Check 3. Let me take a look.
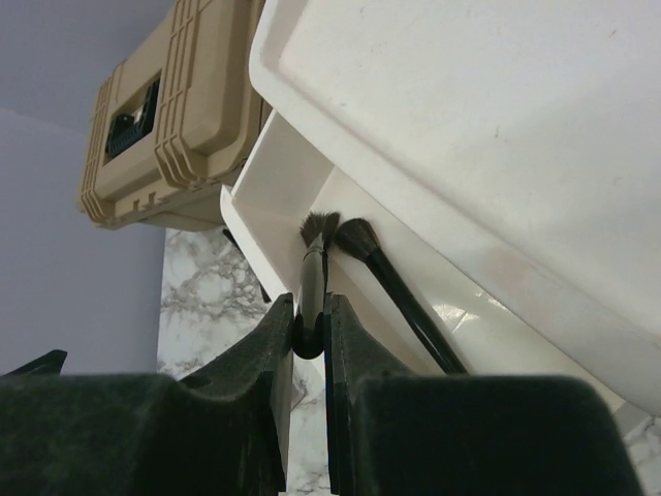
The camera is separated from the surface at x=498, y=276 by 12.2 cm.
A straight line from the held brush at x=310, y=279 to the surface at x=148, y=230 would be 88.0 cm long.
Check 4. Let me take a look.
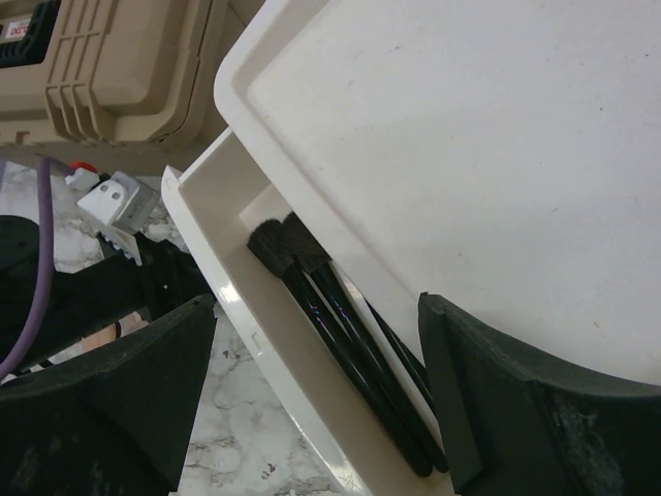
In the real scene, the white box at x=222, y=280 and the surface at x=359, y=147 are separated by 10.8 cm, point to point.
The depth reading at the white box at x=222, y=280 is 23.3 cm.
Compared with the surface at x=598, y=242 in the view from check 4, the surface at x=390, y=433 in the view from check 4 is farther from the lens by 8.0 cm.
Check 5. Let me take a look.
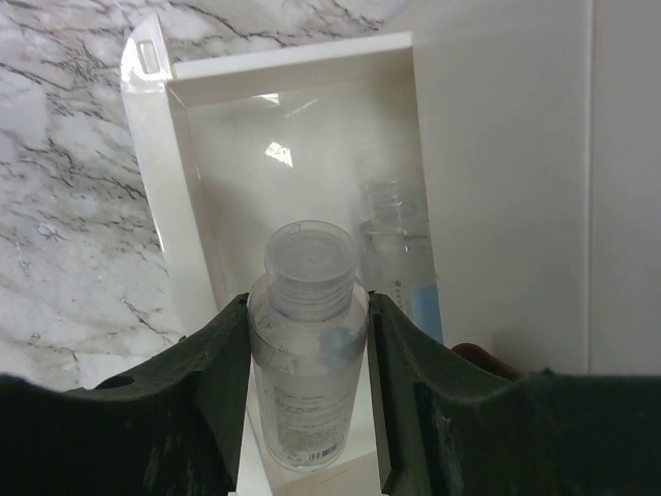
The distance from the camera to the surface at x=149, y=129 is 13.0 cm.
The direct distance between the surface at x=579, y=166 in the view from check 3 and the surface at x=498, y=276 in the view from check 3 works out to 4.0 cm.
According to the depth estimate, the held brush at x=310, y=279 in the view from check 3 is 14.6 cm from the camera.
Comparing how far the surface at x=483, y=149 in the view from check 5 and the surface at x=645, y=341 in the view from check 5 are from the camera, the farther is the surface at x=483, y=149 in the view from check 5.
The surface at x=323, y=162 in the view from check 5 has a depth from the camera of 21.8 cm.
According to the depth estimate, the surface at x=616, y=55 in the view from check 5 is 7.5 cm from the camera.
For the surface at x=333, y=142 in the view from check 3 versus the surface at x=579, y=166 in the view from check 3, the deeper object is the surface at x=333, y=142 in the view from check 3.
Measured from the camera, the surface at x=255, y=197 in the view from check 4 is 31.5 cm away.
